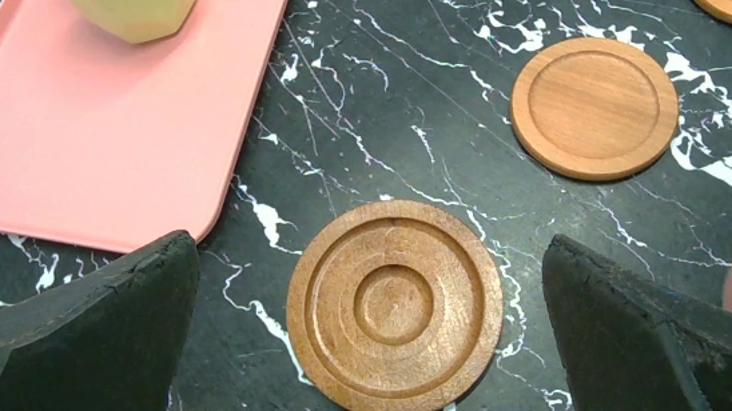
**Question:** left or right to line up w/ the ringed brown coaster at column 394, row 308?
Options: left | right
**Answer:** right

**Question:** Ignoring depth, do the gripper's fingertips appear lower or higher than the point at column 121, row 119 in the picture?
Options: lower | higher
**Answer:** lower

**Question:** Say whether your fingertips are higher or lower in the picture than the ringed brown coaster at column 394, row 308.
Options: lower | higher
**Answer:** higher

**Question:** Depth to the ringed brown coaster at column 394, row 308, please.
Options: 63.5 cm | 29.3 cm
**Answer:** 29.3 cm

